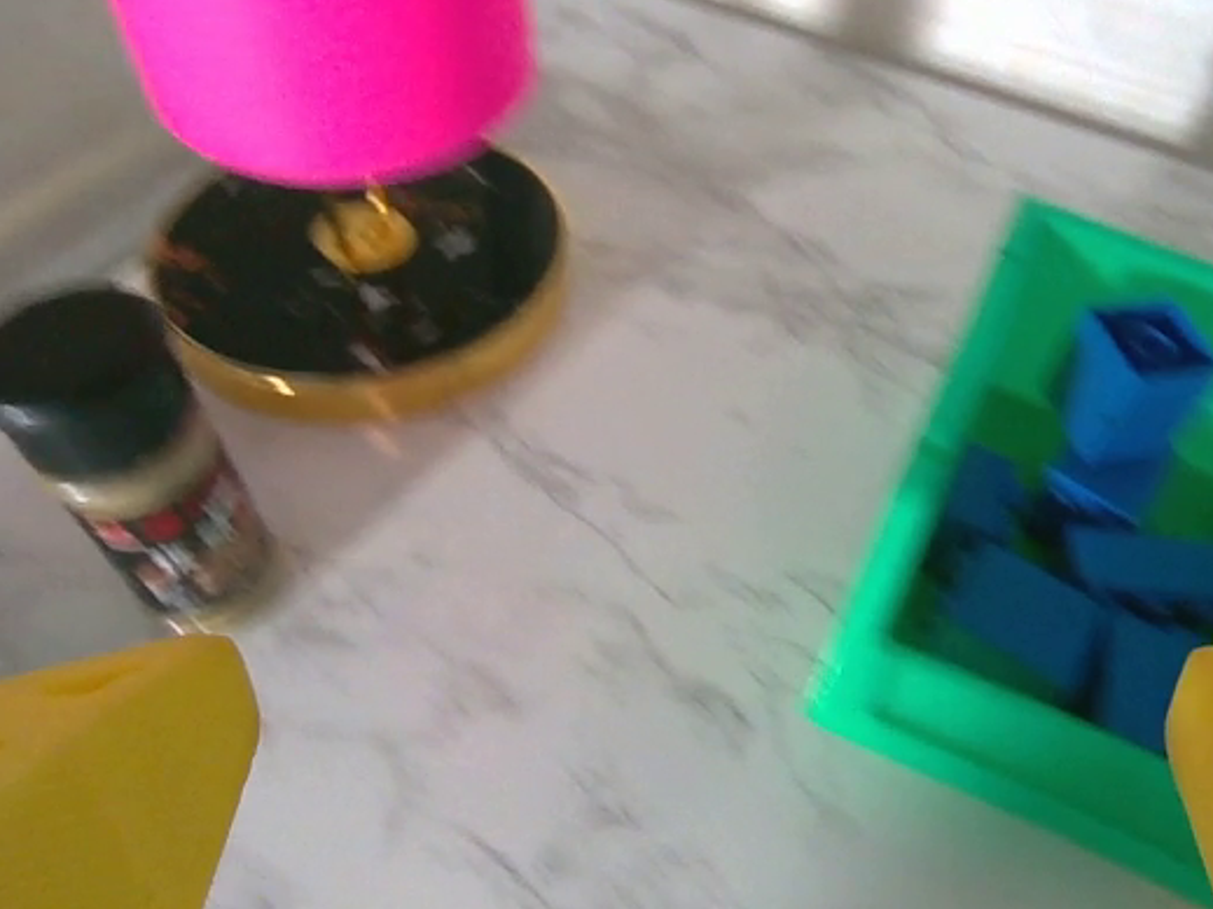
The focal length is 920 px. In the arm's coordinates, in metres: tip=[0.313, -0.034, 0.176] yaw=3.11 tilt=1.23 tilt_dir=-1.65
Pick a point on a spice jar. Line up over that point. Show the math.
Spice jar: pixel (80, 379)
Where the gripper would land: below the image
Error right in the image ≈ -0.128 m
Error up in the image ≈ 0.089 m
Image right, in the arm's axes = (cos(yaw), sin(yaw)) = (cos(3.11), sin(3.11)) = (-1.000, 0.032)
Image up, in the arm's axes = (-sin(yaw), cos(yaw)) = (-0.032, -1.000)
Move = error right × image right + error up × image up = -0.128 × (-1.000, 0.032) + 0.089 × (-0.032, -1.000) = (0.125, -0.093) m
Target = tip + move = (0.313, -0.034) + (0.125, -0.093) = (0.438, -0.127) m
Length of the move = √(0.125² + (-0.093)²) = 0.156 m
Lined up before the move (within 0.02 m)? 0.156 ≥ 0.02, so no
